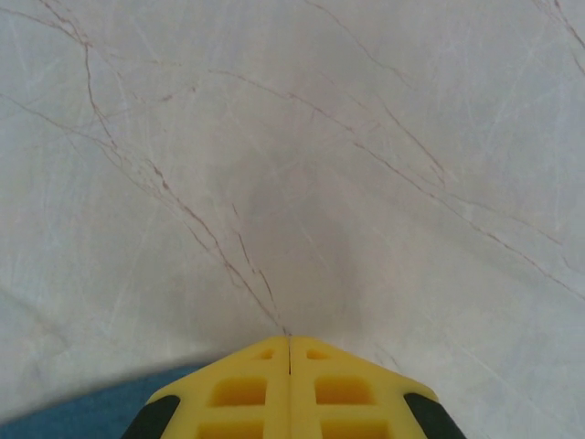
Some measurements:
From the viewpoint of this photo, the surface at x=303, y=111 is 3.7 in away.
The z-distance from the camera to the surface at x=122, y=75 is 3.5 in.
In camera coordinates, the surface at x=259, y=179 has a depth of 3.7 in.
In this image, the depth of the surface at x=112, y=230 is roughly 3.7 in.
